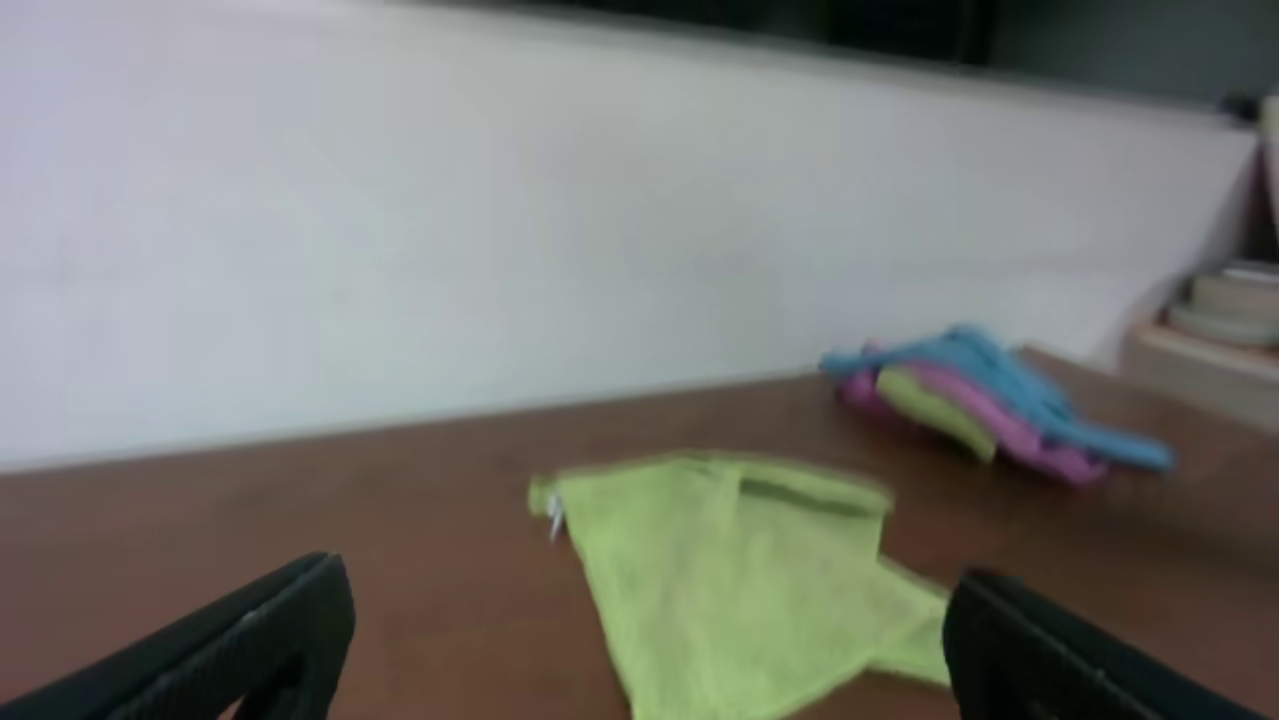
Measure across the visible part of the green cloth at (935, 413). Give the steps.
Real span: about 13.4 cm
Endpoints: (880, 374), (994, 455)
Apparent span = sqrt((994 - 880)^2 + (455 - 374)^2) = 140 px
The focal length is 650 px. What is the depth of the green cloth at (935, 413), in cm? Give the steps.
Distance = focal length * real span / apparent span = 650 * 13.4 / 140 = 62.2 cm
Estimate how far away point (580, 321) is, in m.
0.711
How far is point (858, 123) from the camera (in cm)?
79.6
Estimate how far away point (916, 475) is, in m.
0.605
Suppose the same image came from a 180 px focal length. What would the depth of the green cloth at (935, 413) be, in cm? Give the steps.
Distance = focal length * real span / apparent span = 180 * 13.4 / 140 = 17.2 cm
